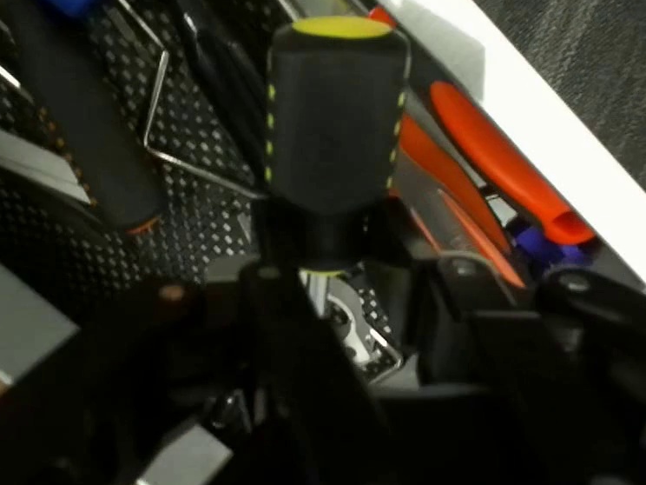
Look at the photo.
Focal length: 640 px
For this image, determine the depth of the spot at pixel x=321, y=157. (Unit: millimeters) 157 mm
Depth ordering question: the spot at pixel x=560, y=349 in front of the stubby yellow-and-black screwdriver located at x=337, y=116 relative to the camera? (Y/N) Y
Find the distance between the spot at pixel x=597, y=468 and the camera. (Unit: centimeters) 7.6 cm
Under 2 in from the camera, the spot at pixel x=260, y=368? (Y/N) N
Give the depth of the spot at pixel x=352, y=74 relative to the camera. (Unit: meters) 0.148 m
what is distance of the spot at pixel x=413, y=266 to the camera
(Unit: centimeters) 14.6 cm
